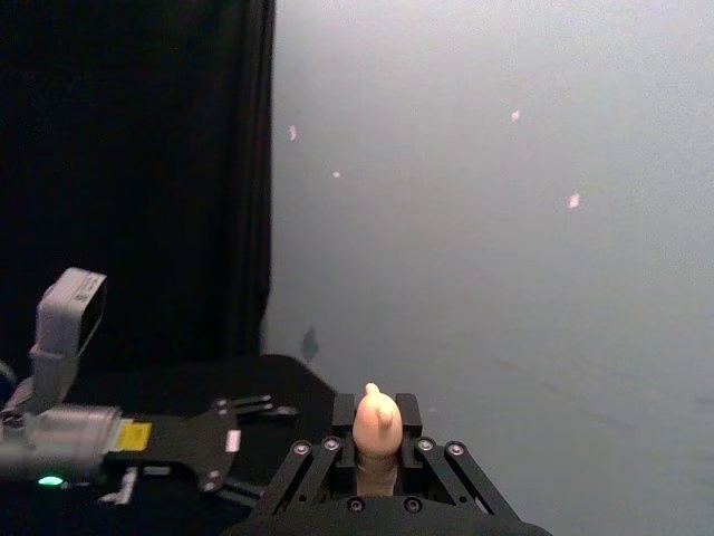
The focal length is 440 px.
[INFO] measured depth of the spoon at pixel (379, 422): 13.5 cm
[INFO] pixel (512, 202) range from camera: 46.2 cm
[INFO] distance the spoon at pixel (379, 422) to pixel (464, 72): 48.2 cm
[INFO] pixel (95, 28) observed depth: 76.3 cm
[INFO] pixel (682, 208) depth (from camera): 33.5 cm
[INFO] pixel (460, 83) camera depth: 51.6 cm
